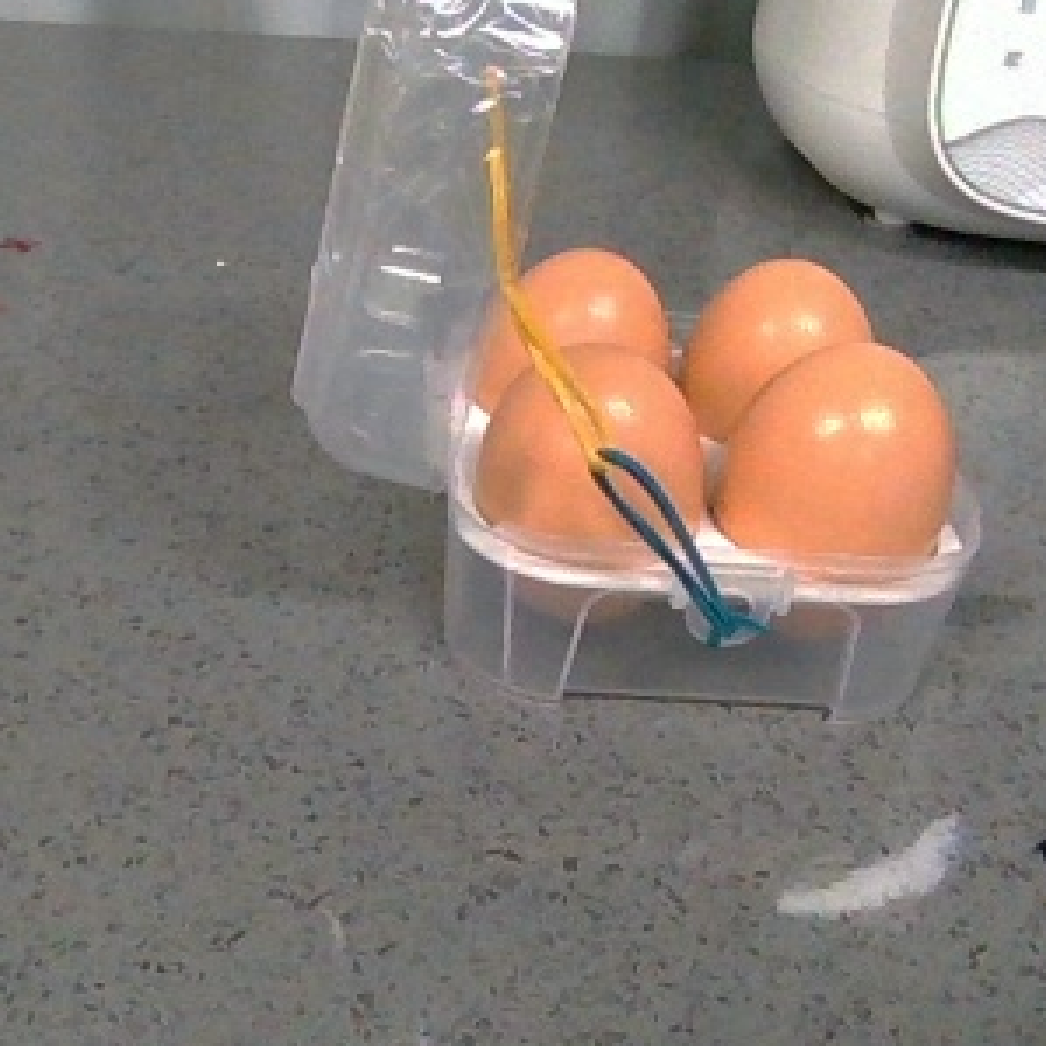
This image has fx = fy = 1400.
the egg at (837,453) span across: 4 centimeters
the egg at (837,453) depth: 24 centimeters
